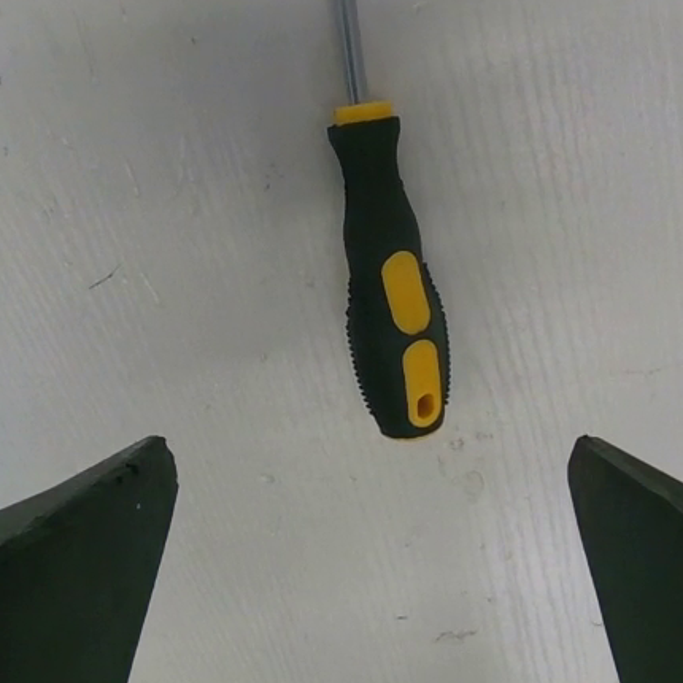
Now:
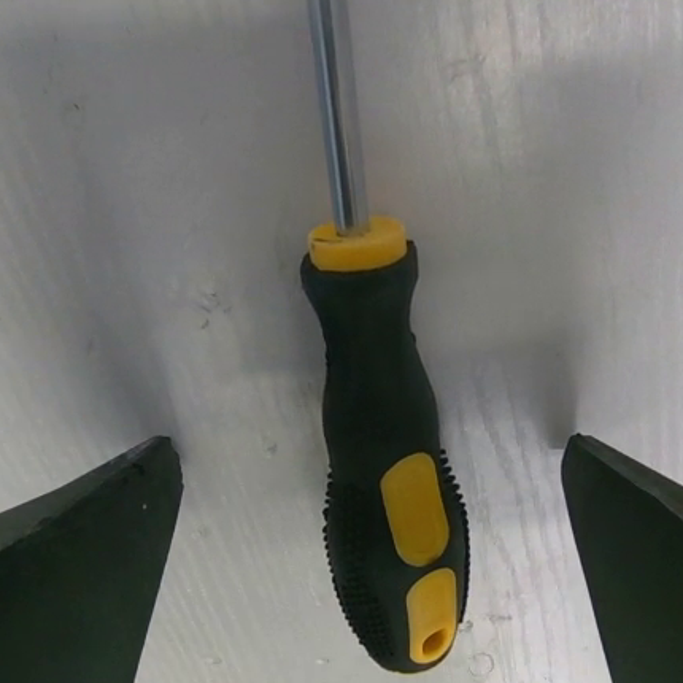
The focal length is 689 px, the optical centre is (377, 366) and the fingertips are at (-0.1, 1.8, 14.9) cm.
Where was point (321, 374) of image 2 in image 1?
[342, 206]
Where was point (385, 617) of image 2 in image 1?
[389, 378]
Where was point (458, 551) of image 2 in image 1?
[437, 330]
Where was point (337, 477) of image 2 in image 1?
[354, 277]
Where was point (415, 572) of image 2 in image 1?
[407, 339]
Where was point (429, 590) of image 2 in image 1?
[418, 355]
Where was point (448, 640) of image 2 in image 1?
[438, 409]
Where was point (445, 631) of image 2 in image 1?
[433, 397]
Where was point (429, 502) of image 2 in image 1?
[415, 288]
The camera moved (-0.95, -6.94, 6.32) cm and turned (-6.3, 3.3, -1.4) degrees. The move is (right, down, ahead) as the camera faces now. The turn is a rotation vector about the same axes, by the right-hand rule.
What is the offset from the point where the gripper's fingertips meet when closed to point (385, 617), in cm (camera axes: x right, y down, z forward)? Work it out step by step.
Same point in image 1: (389, 378)
Lens distortion: small
Without the rotation = (389, 378) rotated by (6.3, -3.3, 1.4) degrees = (350, 302)
Shift in y = 302 − 617 = -315 px
Pixels from centre = 302 − 366 = -64 px
Depth = (focal length × move down − pixels from centre × move ahead) ÷ shift = (689 × (-6.94) − (-64) × 6.32) ÷ (-315) = (-4781.66 − (-404.48)) ÷ (-315) = -4377.18 ÷ (-315) = 13.9 cm
Right of the camera = (x − centre x) × depth ÷ focal length = (385 − 377) × 13.9 ÷ 689 = 0.2 cm
Down from the camera = (y − centre y) × depth ÷ focal length = (617 − 366) × 13.9 ÷ 689 = 5.1 cm
Offset = (right, down, depth) − fingertips = (0.2, 5.1, 13.9) − (-0.1, 1.8, 14.9) = (0.3, 3.3, -1.0) cm
Would the fingertips close on that exact spot? maybe
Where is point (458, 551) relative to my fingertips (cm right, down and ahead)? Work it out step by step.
Same point in image 1: (437, 330)
Lens distortion: small
Without the rotation = (437, 330) rotated by (6.3, -3.3, 1.4) degrees = (399, 255)
Shift in y = 255 − 551 = -296 px
Pixels from centre = 255 − 366 = -111 px
Depth = (focal length × move down − pixels from centre × move ahead) ÷ shift = (689 × (-6.94) − (-111) × 6.32) ÷ (-296) = (-4781.66 − (-701.52)) ÷ (-296) = -4080.14 ÷ (-296) = 13.8 cm
Right of the camera = (x − centre x) × depth ÷ focal length = (458 − 377) × 13.8 ÷ 689 = 1.6 cm
Down from the camera = (y − centre y) × depth ÷ focal length = (551 − 366) × 13.8 ÷ 689 = 3.7 cm
Offset = (right, down, depth) − fingertips = (1.6, 3.7, 13.8) − (-0.1, 1.8, 14.9) = (1.7, 1.9, -1.1) cm
Would the fingertips close on that exact spot? yes
